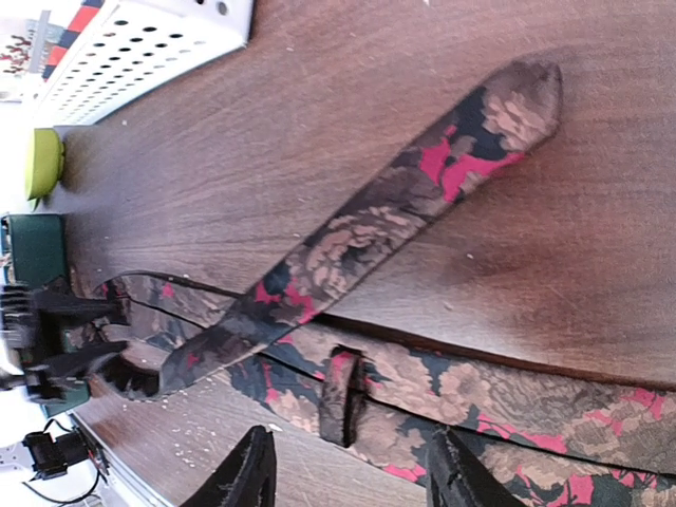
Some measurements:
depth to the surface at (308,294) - 15.5 cm.
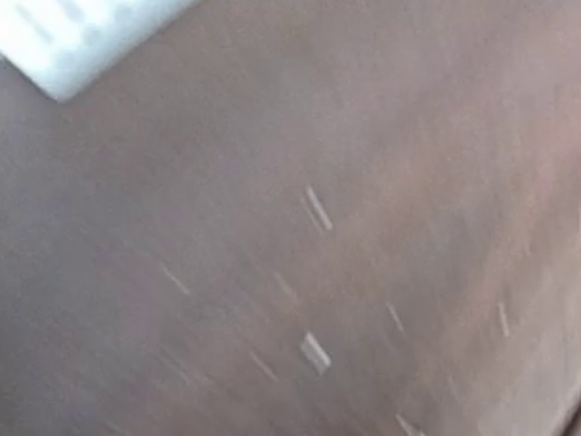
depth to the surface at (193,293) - 21.4 cm.
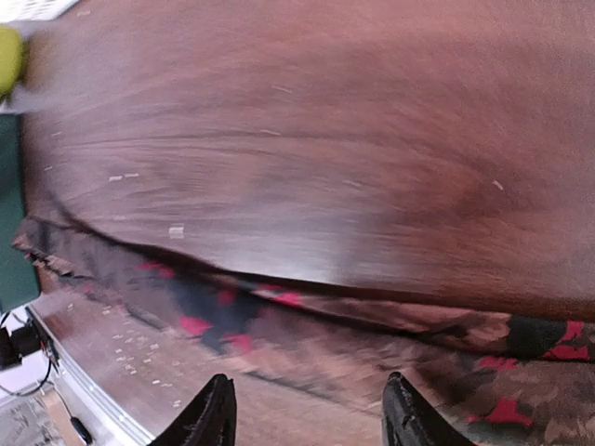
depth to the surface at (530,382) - 7.3 cm.
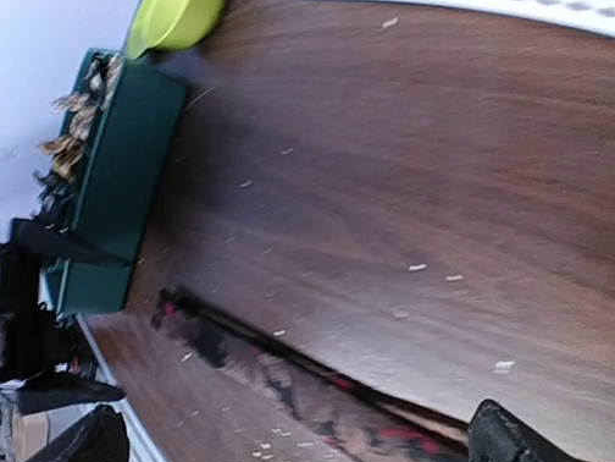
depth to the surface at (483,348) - 17.6 cm.
